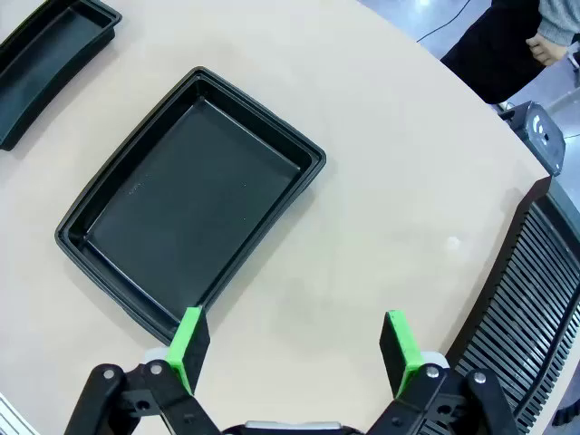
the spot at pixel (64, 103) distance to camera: 9.9 inches
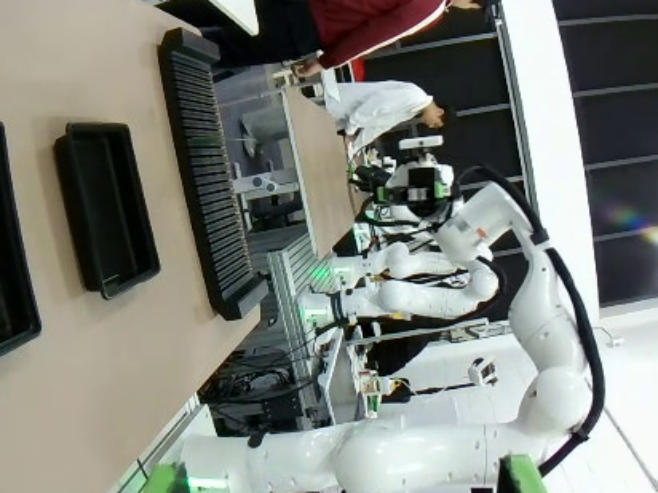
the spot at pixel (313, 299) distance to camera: 82.2 inches
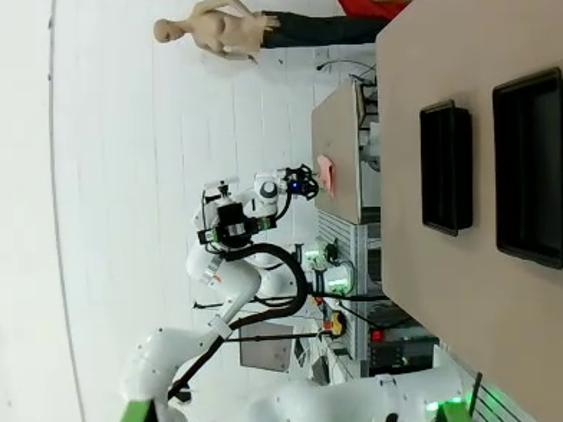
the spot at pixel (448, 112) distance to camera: 27.3 inches
